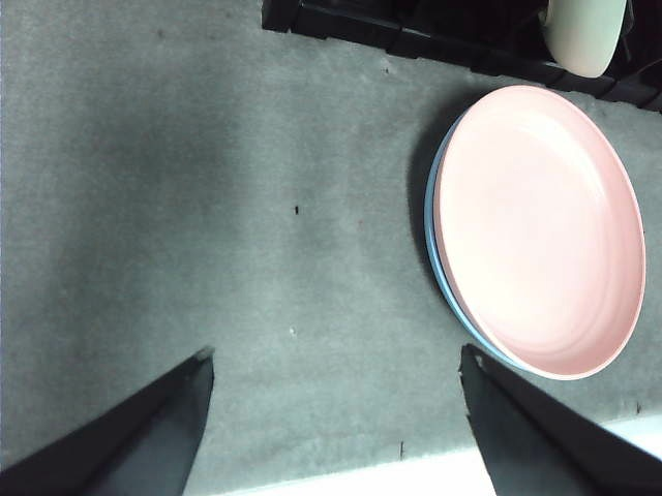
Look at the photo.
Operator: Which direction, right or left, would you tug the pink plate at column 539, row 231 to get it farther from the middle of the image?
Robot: right
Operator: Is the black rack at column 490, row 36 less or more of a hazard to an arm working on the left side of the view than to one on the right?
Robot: less
